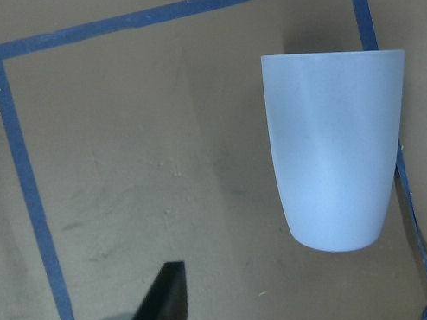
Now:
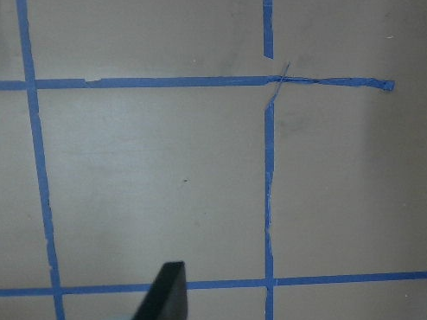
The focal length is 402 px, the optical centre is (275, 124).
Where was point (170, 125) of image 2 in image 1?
out of view
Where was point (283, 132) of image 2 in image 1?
out of view
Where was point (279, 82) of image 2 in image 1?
out of view
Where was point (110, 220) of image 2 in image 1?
out of view
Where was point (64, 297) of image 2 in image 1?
out of view
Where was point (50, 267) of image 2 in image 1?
out of view
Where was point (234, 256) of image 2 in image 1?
out of view
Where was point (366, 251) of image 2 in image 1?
out of view
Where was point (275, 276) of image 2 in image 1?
out of view
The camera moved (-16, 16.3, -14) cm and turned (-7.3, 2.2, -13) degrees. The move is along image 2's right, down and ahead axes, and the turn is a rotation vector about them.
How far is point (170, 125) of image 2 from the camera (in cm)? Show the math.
In image 1: out of view, so can't triangulate
Estimated depth: about 42.4 cm
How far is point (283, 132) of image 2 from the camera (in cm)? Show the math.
In image 1: out of view, so can't triangulate
Estimated depth: about 43.3 cm
